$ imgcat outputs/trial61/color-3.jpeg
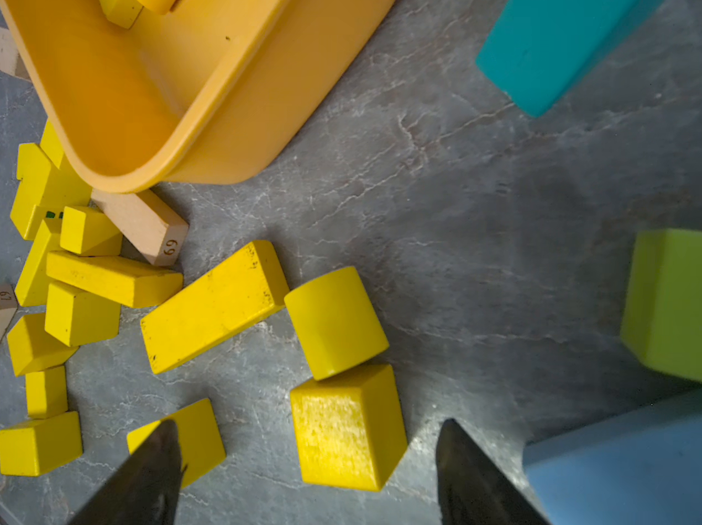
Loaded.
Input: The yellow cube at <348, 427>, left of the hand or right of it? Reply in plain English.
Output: To bring the tool in line with the yellow cube at <348, 427>, nudge it right.
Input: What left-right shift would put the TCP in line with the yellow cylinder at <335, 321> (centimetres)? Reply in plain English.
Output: The left/right gap between the gripper fingers and the yellow cylinder at <335, 321> measures 1.0cm to the right.
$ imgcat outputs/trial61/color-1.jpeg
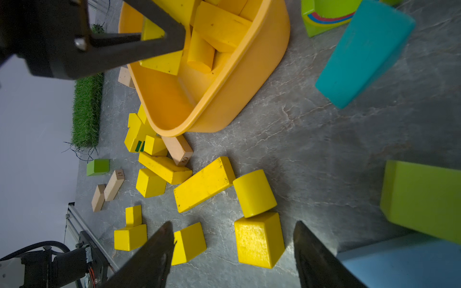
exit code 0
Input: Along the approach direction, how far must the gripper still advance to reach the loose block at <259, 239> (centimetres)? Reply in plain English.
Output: Along where the gripper points, the separation between its tips and the loose block at <259, 239> is 1.6cm.
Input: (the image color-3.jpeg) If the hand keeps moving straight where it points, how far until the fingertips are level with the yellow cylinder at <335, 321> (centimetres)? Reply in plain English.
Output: The approach depth from the fingertips to the yellow cylinder at <335, 321> is about 4.0cm.
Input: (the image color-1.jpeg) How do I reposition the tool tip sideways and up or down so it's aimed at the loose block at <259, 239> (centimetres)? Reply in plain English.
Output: The in-plane displacement between the gripper axis and the loose block at <259, 239> amounts to 2.1cm to the right and 3.0cm down.
